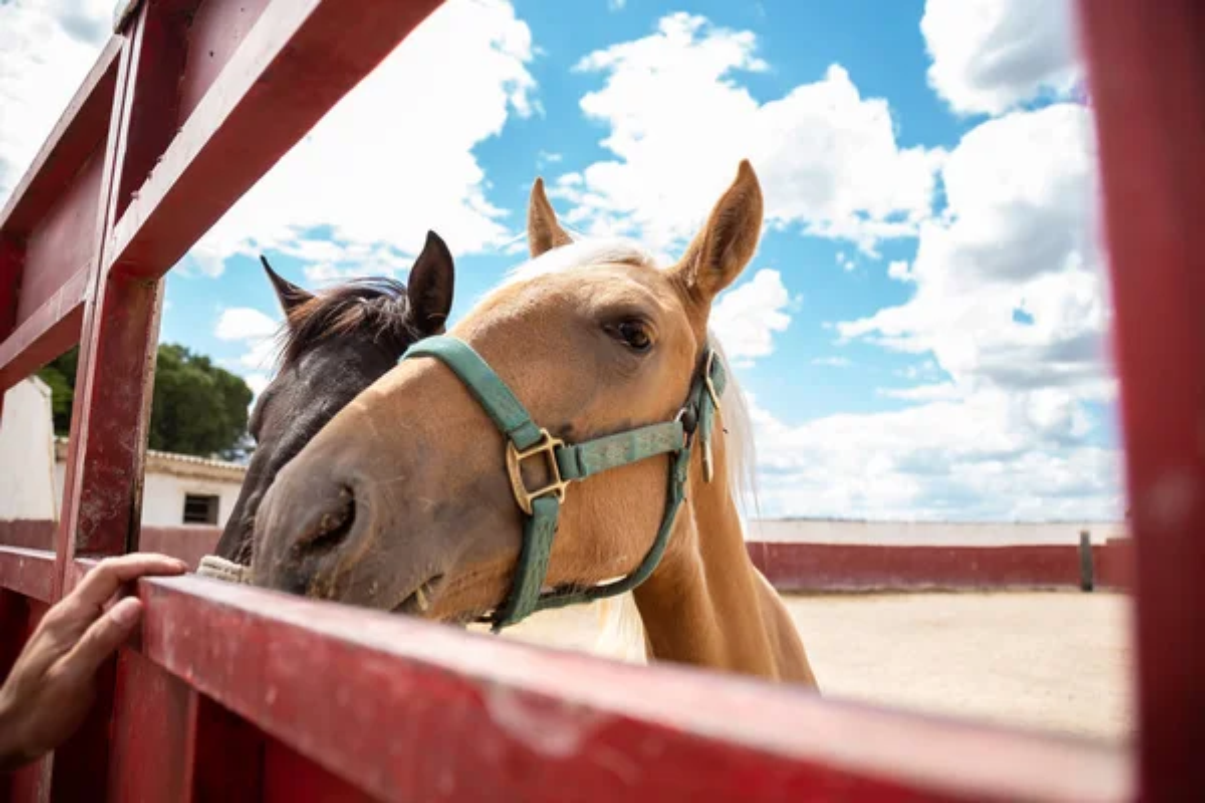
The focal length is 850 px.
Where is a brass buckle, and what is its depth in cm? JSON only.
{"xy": [517, 470], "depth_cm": 77.4}
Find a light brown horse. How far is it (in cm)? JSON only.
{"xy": [575, 384], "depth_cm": 84.0}
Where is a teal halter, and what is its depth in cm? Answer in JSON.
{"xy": [575, 468], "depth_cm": 80.8}
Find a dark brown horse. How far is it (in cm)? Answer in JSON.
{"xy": [334, 364], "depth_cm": 126.3}
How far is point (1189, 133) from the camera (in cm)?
27.4
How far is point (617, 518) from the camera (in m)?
0.859
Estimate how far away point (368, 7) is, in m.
0.520
